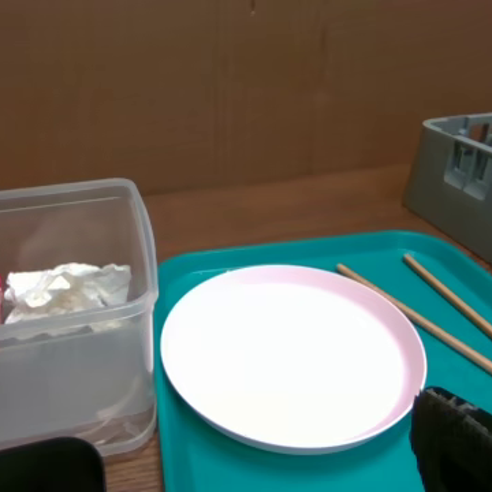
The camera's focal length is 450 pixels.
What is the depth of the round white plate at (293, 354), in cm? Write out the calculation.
Physical span ≈ 18.3 cm
Edges: (163, 359), (425, 359)
Apparent span = 425 − 163 = 262 px
Distance from the camera = focal length × physical span / apparent span = 450 × 18.3 / 262 = 31.4 cm
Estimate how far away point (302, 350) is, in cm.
33.7
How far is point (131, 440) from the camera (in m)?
0.273
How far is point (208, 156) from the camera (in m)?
0.613
